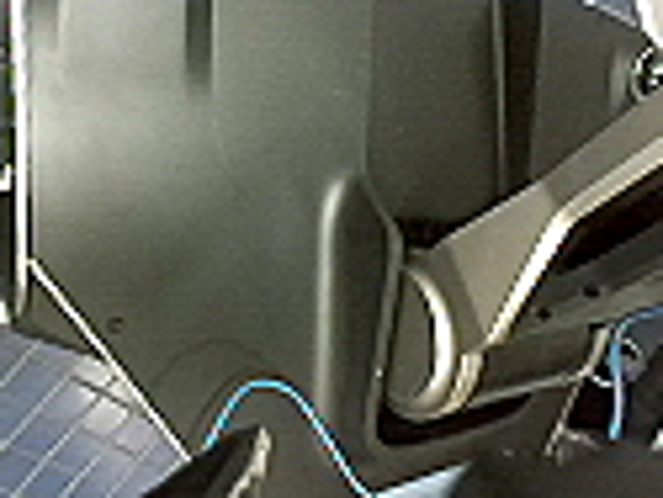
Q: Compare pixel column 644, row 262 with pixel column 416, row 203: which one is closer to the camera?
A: Pixel column 644, row 262.
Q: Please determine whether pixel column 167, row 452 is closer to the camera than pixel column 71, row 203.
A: No.
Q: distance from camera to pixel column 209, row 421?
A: About 0.325 m.
